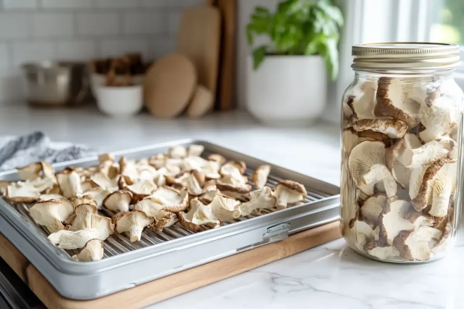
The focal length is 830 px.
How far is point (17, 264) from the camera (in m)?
0.729
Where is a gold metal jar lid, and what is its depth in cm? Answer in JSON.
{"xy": [405, 57], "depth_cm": 69.7}
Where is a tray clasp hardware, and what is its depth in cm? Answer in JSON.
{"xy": [271, 236], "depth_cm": 75.2}
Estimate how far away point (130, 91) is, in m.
1.469
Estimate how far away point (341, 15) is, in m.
1.293
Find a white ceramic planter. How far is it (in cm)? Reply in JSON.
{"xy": [287, 90], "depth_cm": 130.1}
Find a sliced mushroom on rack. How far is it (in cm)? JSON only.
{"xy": [83, 229], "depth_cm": 74.1}
